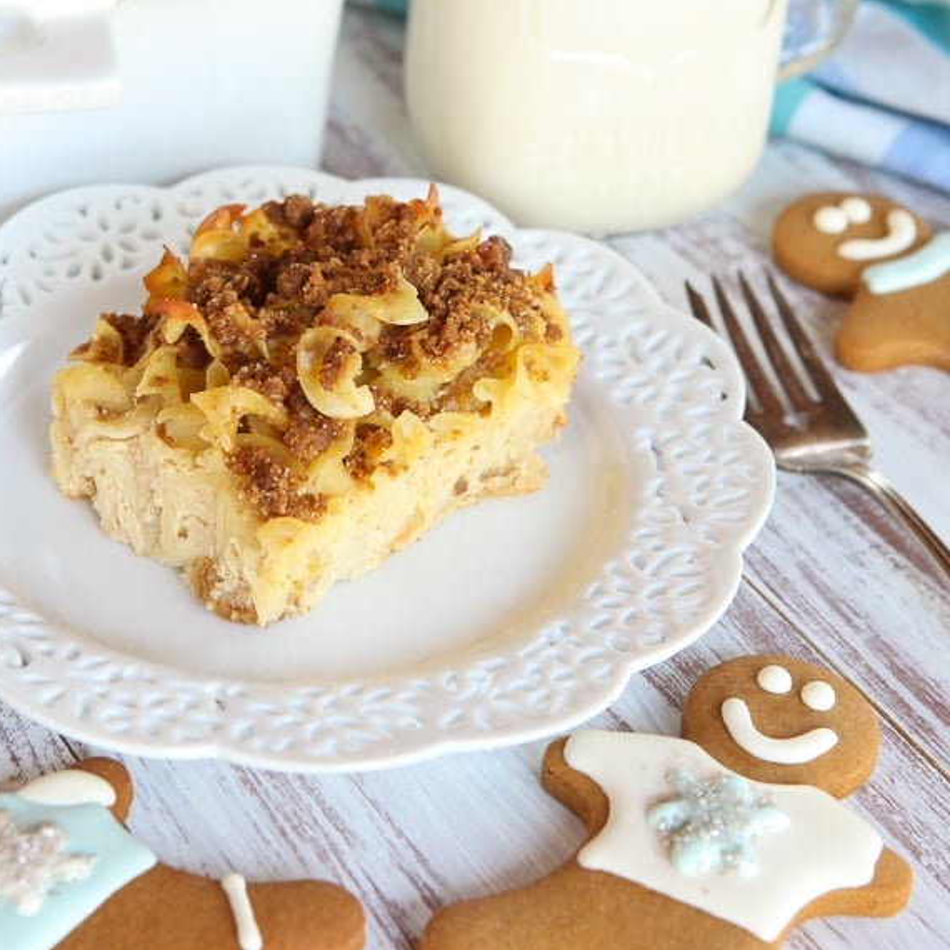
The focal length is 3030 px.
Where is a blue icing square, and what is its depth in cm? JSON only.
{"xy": [27, 877], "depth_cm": 55.7}
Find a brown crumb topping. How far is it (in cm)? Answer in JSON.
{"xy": [314, 292], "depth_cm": 62.5}
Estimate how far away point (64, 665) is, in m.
0.587
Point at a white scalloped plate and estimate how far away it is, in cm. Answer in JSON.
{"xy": [365, 642], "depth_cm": 61.5}
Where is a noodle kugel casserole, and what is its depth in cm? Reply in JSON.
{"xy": [310, 399], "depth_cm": 60.2}
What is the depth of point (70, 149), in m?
0.708
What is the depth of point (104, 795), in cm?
57.8
